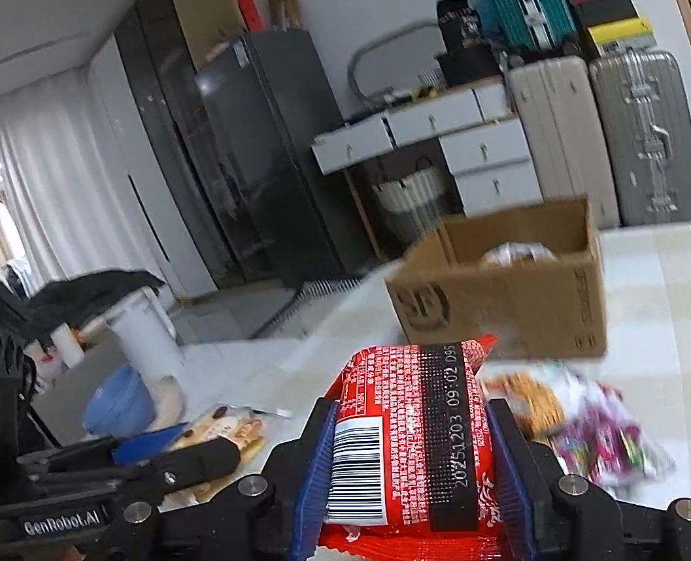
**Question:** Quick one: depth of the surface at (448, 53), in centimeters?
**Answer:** Its depth is about 151.3 cm.

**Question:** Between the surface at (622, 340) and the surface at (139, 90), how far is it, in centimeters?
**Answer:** ~339.3 cm

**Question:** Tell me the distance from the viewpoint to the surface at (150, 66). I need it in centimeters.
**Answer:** The camera is 242.7 cm from the surface at (150, 66).

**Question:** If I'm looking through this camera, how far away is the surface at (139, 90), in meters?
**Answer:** About 2.619 m from the camera.

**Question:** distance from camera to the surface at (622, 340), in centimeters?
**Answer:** 31.4 cm.

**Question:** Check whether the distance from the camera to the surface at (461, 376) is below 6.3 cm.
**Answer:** no

